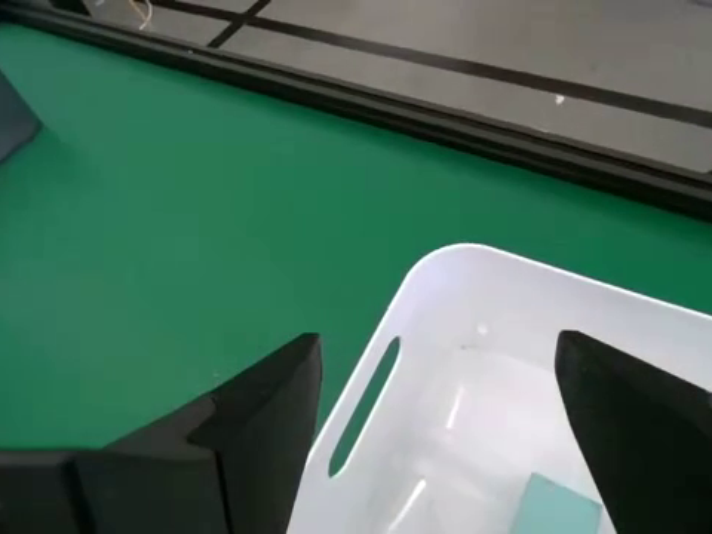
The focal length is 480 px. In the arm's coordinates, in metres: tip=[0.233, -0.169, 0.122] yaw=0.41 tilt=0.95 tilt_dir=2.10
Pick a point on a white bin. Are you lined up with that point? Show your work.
White bin: at (466, 430)
Going straight down, the gripper lands at: (459, 461)
Gap right in the picture ≈ 0.004 m
Gap up in the picture ≈ 0.014 m
Picture right, in the arm's axes = (cos(yaw), sin(yaw)) = (cos(0.41), sin(0.41)) = (0.917, 0.399)
Picture up, in the arm's axes = (-sin(yaw), cos(yaw)) = (-0.399, 0.917)
Move = gap right × picture right + gap up × picture up = 0.004 × (0.917, 0.399) + 0.014 × (-0.399, 0.917) = (-0.002, 0.014) m
Target = tip + move = (0.233, -0.169) + (-0.002, 0.014) = (0.231, -0.155) m
Length of the move = √((-0.002)² + 0.014²) = 0.014 m
Lined up (within 0.02 m)? 0.014 < 0.02, so yes
